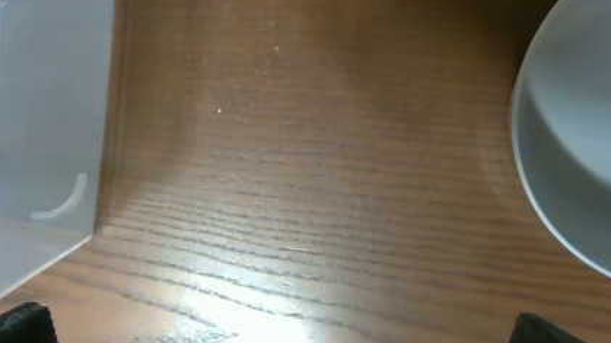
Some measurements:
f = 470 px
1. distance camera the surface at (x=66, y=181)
23.1 cm
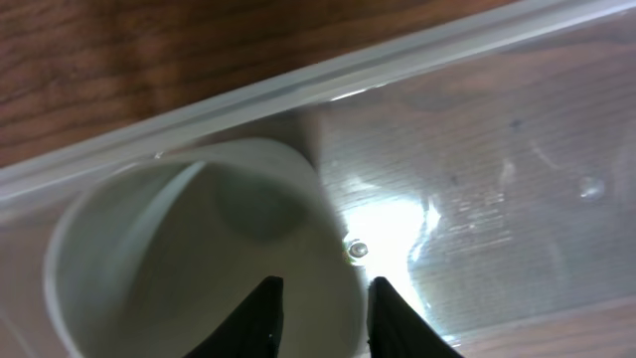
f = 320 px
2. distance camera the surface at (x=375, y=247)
17.0 cm
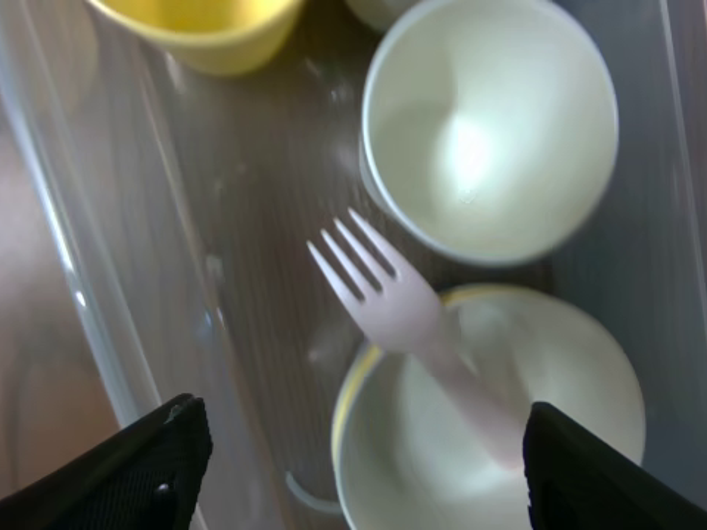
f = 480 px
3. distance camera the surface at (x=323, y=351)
22.8 cm
